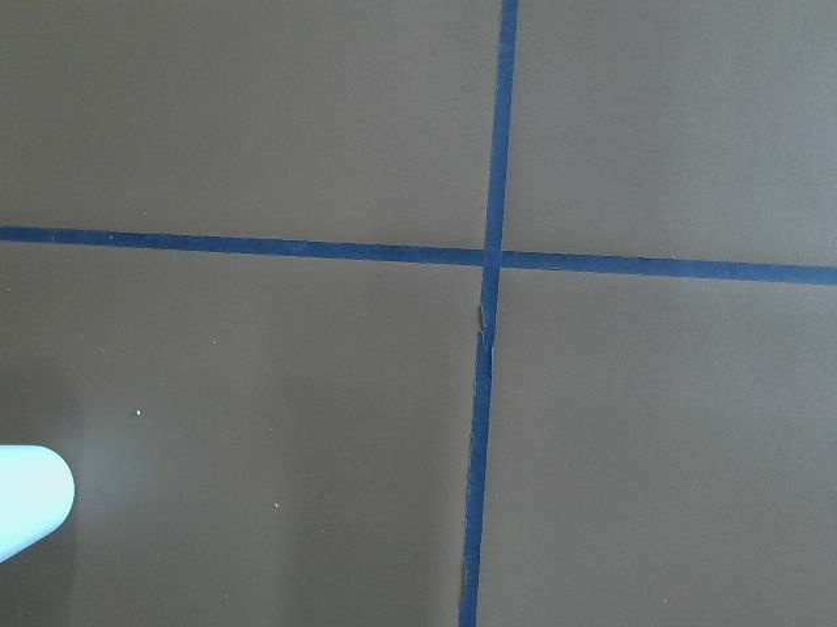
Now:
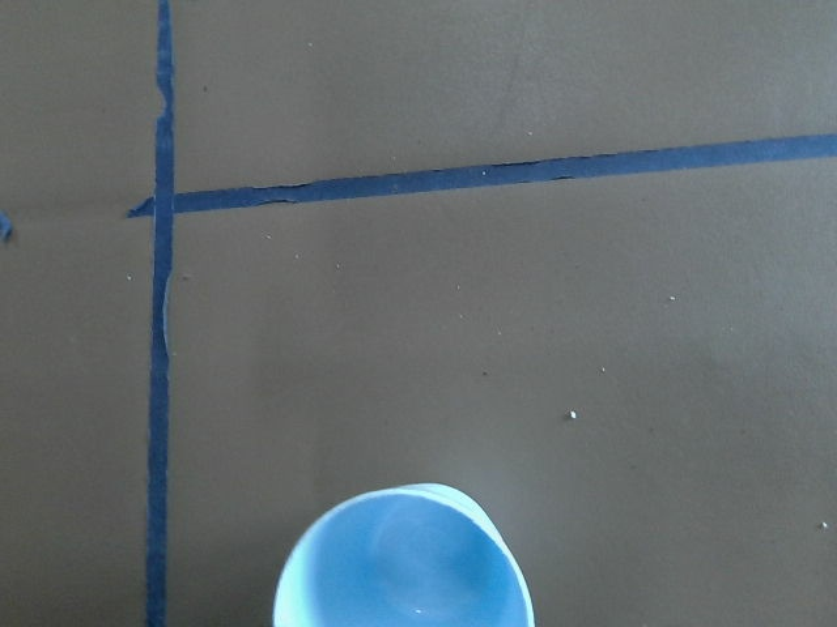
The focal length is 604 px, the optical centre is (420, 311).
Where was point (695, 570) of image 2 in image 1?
[195, 523]
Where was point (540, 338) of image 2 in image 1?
[127, 358]
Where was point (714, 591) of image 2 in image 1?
[204, 537]
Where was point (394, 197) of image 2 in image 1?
[50, 246]
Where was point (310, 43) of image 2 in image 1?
[12, 126]
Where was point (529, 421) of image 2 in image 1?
[110, 412]
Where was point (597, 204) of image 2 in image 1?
[178, 270]
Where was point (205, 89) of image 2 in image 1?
out of view
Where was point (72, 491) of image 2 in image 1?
out of view
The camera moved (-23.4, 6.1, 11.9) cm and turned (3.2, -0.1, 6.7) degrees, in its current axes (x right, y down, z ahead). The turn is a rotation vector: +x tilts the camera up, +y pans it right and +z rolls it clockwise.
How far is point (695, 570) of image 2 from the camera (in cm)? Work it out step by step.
Same point in image 1: (195, 523)
Lens distortion: small
Corrected for the turn = (195, 523) rotated by (-3.2, 0.1, -6.7) degrees = (220, 587)
Shift in x = 220 - 695 = -475 px
Pixels from centre = 220 - 420 = -200 px
Depth = (focal length · move right - pixels from centre · move ahead) / shift = (604 · (-23.4) - (-200) · 11.9) / (-475) = (-14133.6 - (-2380)) / (-475) = -11753.6 / (-475) = 24.7 cm
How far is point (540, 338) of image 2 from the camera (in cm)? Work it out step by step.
Same point in image 1: (127, 358)
Lens distortion: small
Corrected for the turn = (127, 358) rotated by (-3.2, 0.1, -6.7) degrees = (136, 426)
Shift in x = 136 - 540 = -404 px
Pixels from centre = 136 - 420 = -284 px
Depth = (focal length · move right - pixels from centre · move ahead) / shift = (604 · (-23.4) - (-284) · 11.9) / (-404) = (-14133.6 - (-3379.6)) / (-404) = -10754 / (-404) = 26.6 cm
